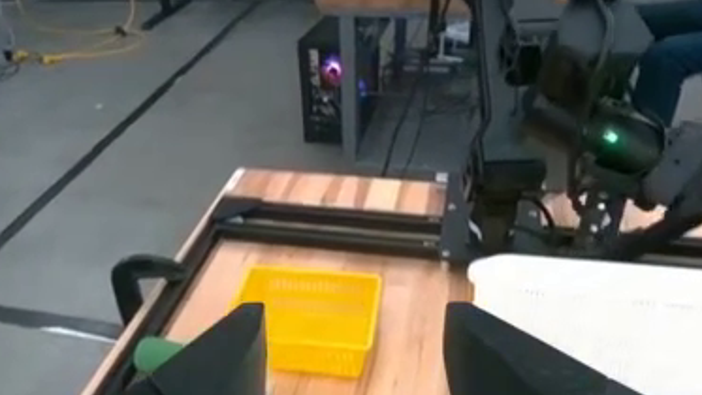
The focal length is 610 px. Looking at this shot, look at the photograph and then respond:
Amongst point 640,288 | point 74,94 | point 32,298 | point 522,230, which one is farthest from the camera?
point 74,94

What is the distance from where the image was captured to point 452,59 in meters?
3.428

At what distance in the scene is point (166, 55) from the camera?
431.0 cm

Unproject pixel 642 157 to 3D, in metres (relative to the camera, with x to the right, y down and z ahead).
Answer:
(0.222, -0.030, 0.482)

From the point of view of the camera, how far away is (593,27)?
0.464m

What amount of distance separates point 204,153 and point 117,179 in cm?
43.9

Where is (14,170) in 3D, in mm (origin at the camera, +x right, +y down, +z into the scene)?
(-1684, -138, 2928)

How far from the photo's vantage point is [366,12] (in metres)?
2.038

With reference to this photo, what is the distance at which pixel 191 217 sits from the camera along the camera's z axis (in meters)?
2.516

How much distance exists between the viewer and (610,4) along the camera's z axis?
46.5cm

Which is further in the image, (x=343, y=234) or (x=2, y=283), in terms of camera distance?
(x=2, y=283)

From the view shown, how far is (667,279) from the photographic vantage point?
428 mm

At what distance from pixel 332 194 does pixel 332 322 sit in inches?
11.31

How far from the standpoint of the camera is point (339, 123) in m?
2.950

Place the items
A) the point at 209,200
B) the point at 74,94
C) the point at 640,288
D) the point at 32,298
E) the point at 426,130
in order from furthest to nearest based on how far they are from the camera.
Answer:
the point at 74,94 → the point at 426,130 → the point at 209,200 → the point at 32,298 → the point at 640,288

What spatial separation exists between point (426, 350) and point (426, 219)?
0.234 m

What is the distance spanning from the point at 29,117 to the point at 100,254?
1.647 meters

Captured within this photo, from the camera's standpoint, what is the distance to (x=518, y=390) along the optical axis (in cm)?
7.7

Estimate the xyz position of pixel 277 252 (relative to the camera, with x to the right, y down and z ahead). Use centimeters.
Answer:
(-9.9, 7.5, 81.3)

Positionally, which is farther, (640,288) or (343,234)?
(343,234)

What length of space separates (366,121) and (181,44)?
83.42 inches

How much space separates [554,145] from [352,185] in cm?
46.1

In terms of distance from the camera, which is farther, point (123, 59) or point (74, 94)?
point (123, 59)
